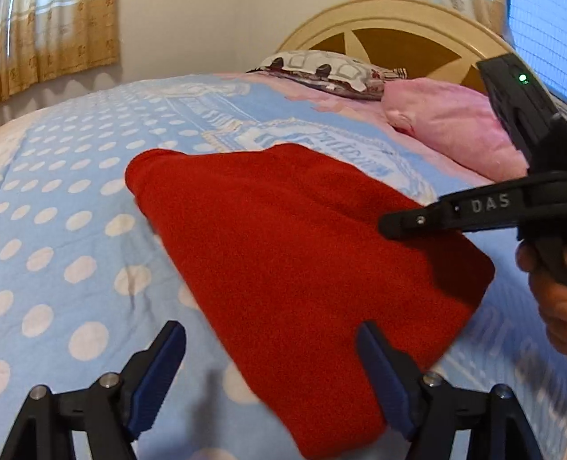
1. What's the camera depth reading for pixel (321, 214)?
0.195 m
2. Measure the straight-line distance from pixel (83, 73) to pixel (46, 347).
2.016 m
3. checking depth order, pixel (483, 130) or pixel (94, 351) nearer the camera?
Pixel (94, 351)
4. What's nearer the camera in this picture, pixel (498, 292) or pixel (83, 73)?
Pixel (498, 292)
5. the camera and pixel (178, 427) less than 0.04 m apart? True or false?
False
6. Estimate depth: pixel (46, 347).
0.118 m
